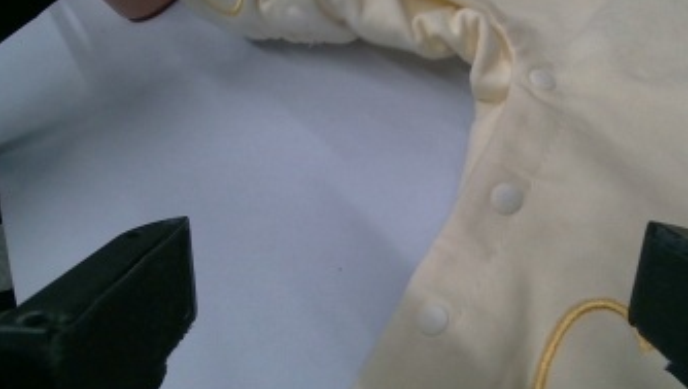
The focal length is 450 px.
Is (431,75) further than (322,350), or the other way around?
(431,75)

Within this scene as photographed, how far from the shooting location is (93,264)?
7.3cm

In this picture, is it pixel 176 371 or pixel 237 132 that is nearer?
pixel 176 371

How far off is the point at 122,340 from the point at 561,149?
129 millimetres

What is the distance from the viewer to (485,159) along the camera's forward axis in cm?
14.0

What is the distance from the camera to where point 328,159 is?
197 mm

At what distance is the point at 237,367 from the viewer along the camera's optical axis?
0.163 metres

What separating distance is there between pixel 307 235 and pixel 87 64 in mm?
255

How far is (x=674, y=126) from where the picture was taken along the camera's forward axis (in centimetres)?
13.4

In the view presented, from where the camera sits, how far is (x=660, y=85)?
0.464ft

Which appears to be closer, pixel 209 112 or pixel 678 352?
pixel 678 352

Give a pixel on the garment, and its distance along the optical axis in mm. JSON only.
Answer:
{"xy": [651, 105], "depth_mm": 138}

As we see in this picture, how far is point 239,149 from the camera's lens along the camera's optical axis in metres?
0.223

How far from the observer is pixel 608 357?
109 millimetres

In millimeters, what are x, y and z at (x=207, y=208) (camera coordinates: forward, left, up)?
(211, 63, -7)

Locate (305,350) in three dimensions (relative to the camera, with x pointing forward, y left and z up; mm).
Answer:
(156, 13, -54)

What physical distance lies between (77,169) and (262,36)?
5.34 inches

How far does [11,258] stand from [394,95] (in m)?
0.223
